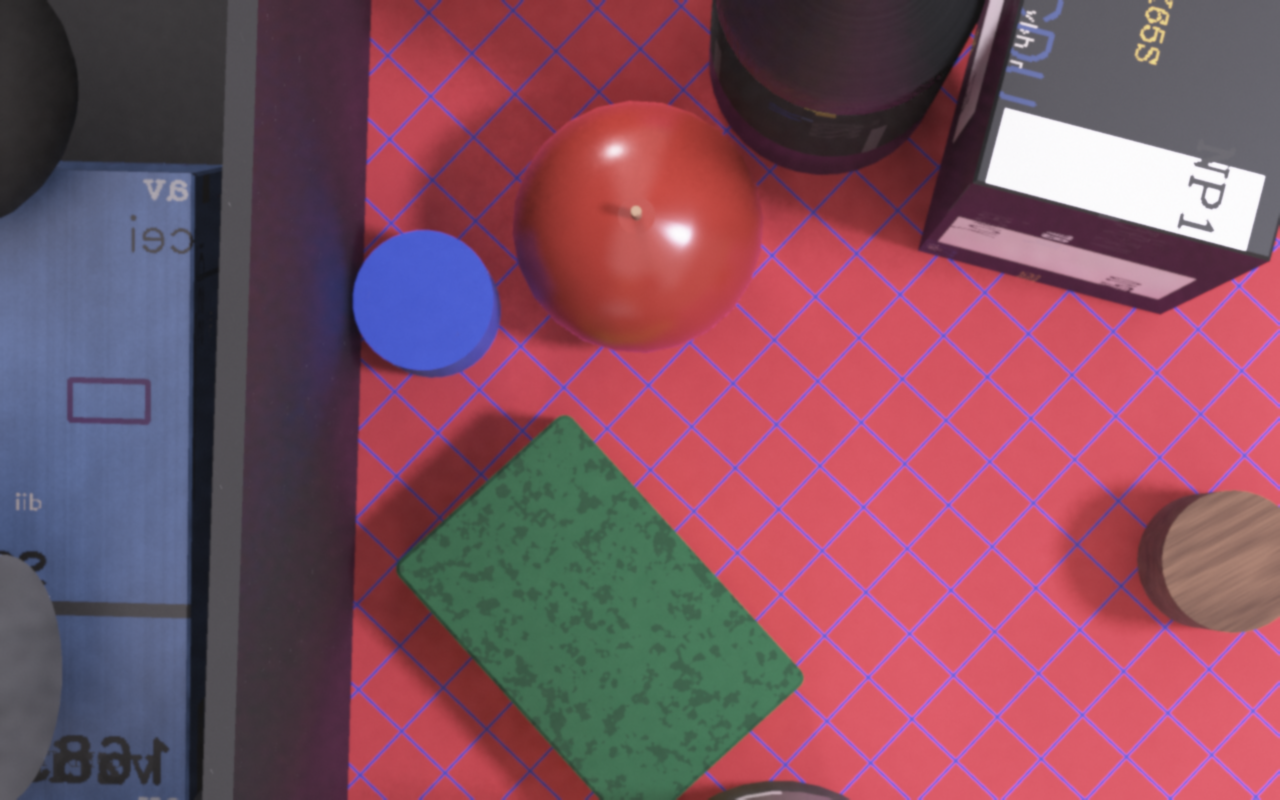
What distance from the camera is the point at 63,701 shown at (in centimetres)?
76.5

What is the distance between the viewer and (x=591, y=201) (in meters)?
0.782

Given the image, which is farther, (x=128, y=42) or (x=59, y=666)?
(x=128, y=42)

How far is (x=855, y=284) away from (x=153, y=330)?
18.9 cm

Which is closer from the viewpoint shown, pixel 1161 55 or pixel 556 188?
pixel 1161 55

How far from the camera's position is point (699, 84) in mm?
840

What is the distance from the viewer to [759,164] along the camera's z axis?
0.839 meters

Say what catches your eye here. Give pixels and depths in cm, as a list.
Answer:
- sponge (599, 620): 80.1 cm

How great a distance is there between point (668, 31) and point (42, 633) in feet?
0.776

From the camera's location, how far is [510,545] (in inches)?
31.60

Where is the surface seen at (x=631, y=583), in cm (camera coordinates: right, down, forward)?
(-0.2, 4.6, 80.2)

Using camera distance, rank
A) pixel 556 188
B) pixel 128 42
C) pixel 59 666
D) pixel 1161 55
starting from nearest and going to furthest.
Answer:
pixel 1161 55 → pixel 59 666 → pixel 556 188 → pixel 128 42

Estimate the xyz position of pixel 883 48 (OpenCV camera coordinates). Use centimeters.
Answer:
(5.1, -7.4, 68.0)

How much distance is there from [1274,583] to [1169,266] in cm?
10.0

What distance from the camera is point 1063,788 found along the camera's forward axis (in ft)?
2.724

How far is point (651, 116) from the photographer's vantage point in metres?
0.793

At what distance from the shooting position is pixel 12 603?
709 mm
